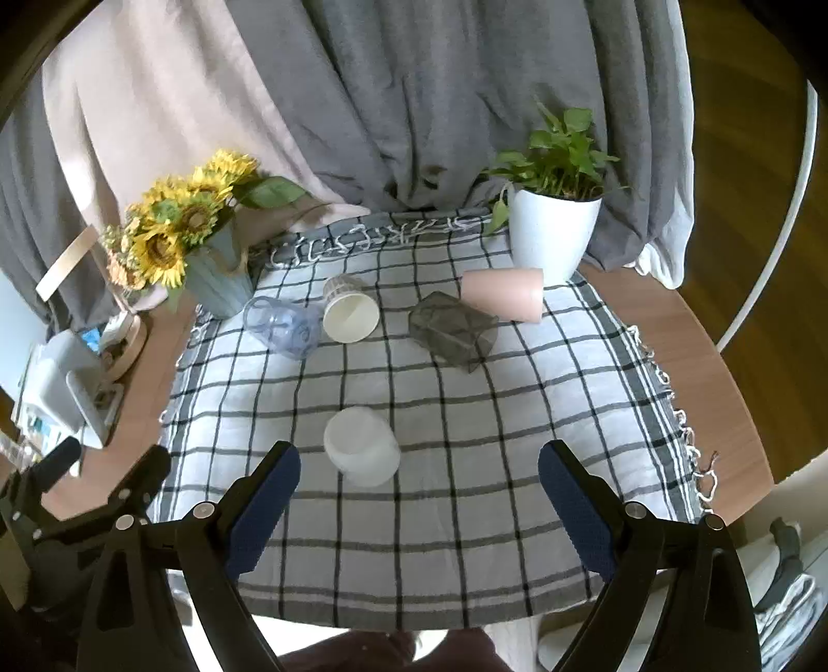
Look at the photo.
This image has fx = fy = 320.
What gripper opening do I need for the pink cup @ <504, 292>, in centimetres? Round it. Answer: About 6 centimetres, judging by the image.
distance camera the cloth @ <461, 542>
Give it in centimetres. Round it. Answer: It's 26 centimetres away.
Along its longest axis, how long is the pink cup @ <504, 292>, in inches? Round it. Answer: Estimated 4 inches.
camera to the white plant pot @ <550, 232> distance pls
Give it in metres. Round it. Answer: 0.38 metres, roughly.
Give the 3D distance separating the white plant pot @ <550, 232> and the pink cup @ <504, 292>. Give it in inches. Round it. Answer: It comes to 5 inches.
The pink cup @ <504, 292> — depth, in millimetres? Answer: Roughly 382 millimetres from the viewpoint.
